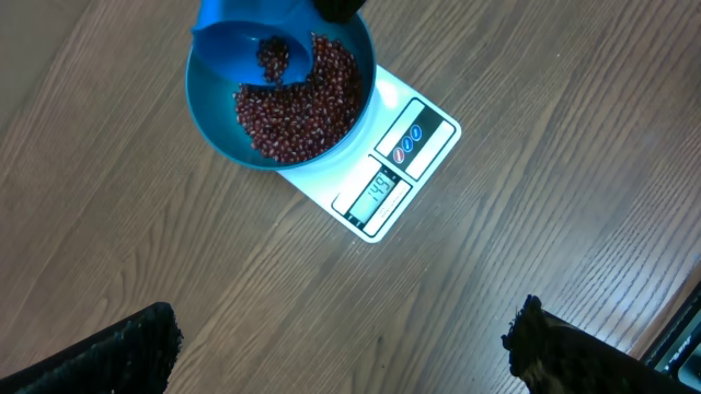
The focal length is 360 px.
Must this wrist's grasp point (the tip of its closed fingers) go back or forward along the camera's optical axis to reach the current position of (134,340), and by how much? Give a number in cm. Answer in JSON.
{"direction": "back", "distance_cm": 1.7}

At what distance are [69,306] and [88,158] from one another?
18.3cm

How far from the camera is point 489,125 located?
36.8 centimetres

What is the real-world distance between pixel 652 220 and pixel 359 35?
0.33 meters

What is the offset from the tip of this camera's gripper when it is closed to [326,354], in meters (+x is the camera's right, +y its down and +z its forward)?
(-0.026, 0.132, 0.281)

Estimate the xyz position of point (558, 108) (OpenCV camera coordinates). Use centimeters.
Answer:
(20.9, -9.1, 36.0)

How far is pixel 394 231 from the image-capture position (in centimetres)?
37.5

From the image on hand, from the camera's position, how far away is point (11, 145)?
455 millimetres

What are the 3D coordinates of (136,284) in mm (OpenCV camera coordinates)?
(-255, 101, 415)

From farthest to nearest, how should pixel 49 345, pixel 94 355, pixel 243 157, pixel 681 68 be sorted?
1. pixel 49 345
2. pixel 681 68
3. pixel 243 157
4. pixel 94 355

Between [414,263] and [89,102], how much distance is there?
44.4 centimetres

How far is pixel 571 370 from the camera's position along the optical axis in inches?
2.98

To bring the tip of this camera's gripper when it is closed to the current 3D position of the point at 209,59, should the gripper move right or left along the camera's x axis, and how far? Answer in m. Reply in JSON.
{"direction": "left", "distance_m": 0.108}

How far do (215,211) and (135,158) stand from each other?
0.12 metres

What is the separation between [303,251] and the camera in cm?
38.8

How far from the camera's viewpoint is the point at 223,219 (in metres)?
0.41

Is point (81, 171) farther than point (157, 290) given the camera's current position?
Yes

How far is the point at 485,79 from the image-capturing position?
0.37 metres

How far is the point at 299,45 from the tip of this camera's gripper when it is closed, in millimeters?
238

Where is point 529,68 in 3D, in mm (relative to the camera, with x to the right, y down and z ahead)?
(183, -135, 366)

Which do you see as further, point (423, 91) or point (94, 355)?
point (423, 91)

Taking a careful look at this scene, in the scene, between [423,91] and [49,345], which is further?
[49,345]

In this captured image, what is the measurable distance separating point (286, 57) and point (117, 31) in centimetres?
30.8

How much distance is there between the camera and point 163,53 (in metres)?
0.43

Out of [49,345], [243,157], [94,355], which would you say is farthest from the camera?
[49,345]

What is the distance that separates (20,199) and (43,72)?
0.545 feet

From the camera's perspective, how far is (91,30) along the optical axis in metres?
0.45
